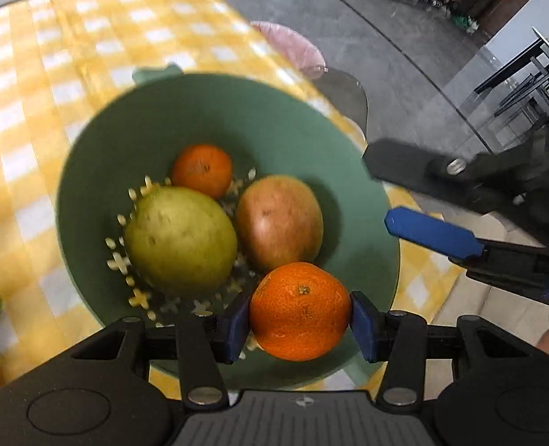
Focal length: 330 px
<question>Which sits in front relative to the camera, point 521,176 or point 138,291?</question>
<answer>point 521,176</answer>
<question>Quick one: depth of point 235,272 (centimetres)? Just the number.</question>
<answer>22.6</answer>
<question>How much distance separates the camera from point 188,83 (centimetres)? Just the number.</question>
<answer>19.8</answer>
